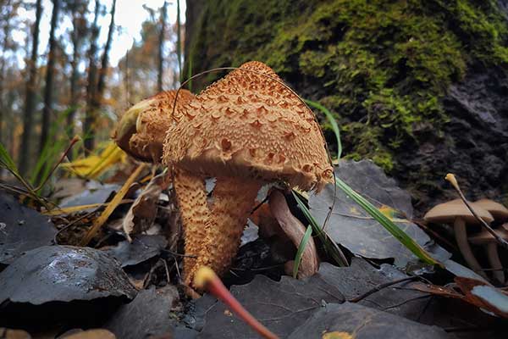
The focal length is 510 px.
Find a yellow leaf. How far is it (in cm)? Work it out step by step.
Pixel: (112, 205)
Endpoints: (82, 245), (143, 163)
Size in pixels = √((143 − 82)² + (245 − 163)²) = 102 px
True size ≈ 5.5 cm
Depth = focal length × true size ÷ size in pixels = 510 × 5.5 ÷ 102 = 27.5 cm
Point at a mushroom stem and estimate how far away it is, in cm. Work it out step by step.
Pixel: (213, 220)
Endpoints: (190, 285), (222, 177)
Size in pixels = √((222 − 190)² + (285 − 177)²) = 113 px
True size ≈ 4.9 cm
Depth = focal length × true size ÷ size in pixels = 510 × 4.9 ÷ 113 = 22.1 cm
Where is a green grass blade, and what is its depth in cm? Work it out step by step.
Pixel: (387, 224)
Endpoints: (335, 179), (440, 264)
Size in pixels = √((440 − 335)² + (264 − 179)²) = 135 px
True size ≈ 5.7 cm
Depth = focal length × true size ÷ size in pixels = 510 × 5.7 ÷ 135 = 21.5 cm
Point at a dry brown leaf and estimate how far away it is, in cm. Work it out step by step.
Pixel: (295, 233)
Endpoints: (272, 191), (314, 273)
Size in pixels = √((314 − 272)² + (273 − 191)²) = 92 px
True size ≈ 4.0 cm
Depth = focal length × true size ÷ size in pixels = 510 × 4.0 ÷ 92 = 22.2 cm
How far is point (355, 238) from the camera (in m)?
0.229
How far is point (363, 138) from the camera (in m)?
0.308
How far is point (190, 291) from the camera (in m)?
0.222
